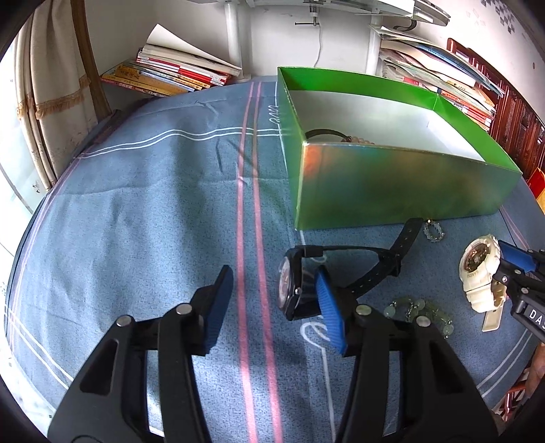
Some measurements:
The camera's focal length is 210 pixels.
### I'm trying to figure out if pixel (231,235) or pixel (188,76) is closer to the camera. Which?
pixel (231,235)

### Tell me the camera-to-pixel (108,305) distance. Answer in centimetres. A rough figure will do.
11

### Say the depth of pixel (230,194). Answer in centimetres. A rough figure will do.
18

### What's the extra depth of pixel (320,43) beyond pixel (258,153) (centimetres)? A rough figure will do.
19

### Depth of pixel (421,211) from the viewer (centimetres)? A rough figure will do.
14

